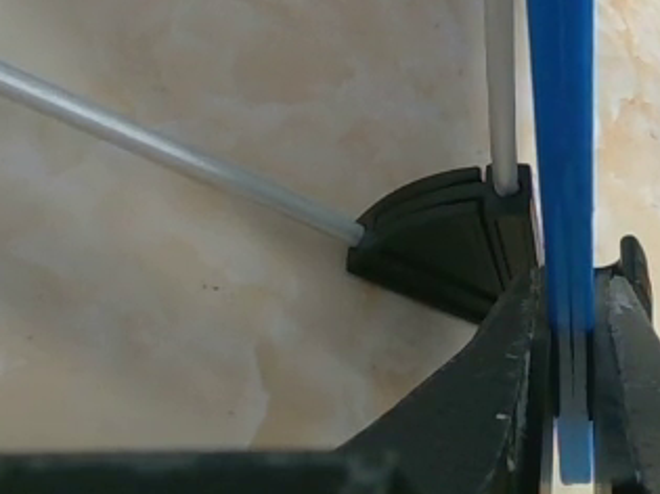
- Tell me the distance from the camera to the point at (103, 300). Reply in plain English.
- The camera sees the point at (103, 300) at a depth of 6.7 in.
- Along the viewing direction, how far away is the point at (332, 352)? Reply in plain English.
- The distance from the camera to the point at (332, 352) is 7.4 in.
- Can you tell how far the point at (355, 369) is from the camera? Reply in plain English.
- The distance between the lens and the point at (355, 369) is 7.4 in.
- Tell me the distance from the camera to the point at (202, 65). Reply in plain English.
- In camera coordinates, the point at (202, 65) has a depth of 8.0 in.
